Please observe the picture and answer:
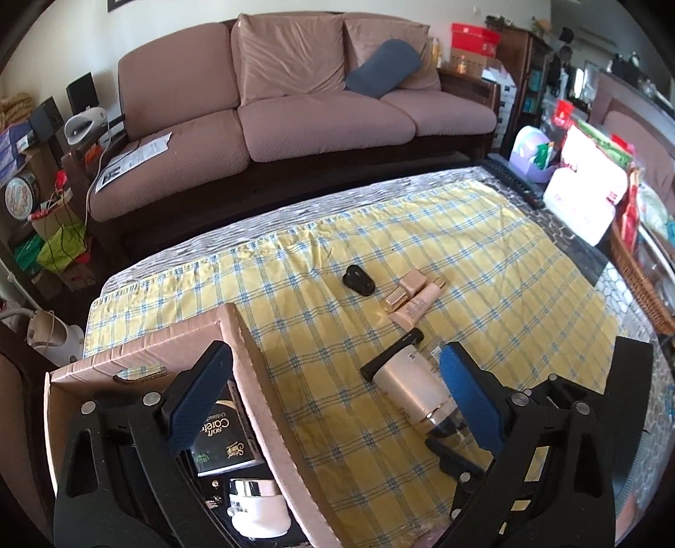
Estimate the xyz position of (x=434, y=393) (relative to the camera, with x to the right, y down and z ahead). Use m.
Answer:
(0.075, 0.092, 0.171)

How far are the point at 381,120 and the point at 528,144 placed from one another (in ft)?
1.74

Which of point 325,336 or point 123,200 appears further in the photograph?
point 123,200

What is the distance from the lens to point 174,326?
0.16 metres

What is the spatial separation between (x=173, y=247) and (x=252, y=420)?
325 millimetres

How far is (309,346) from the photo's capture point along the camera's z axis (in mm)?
241

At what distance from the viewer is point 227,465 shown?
0.13 m

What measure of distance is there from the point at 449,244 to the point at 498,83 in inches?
70.85

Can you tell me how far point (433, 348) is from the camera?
240 millimetres

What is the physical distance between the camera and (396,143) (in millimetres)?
866

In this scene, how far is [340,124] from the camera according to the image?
765 millimetres

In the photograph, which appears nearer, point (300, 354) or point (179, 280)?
point (300, 354)

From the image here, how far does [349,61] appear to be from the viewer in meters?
1.03

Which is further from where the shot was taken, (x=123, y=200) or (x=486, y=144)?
(x=486, y=144)

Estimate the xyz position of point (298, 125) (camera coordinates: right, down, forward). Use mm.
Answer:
(-117, -467, 736)

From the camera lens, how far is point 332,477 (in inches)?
6.35

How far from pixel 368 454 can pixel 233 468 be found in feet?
0.35
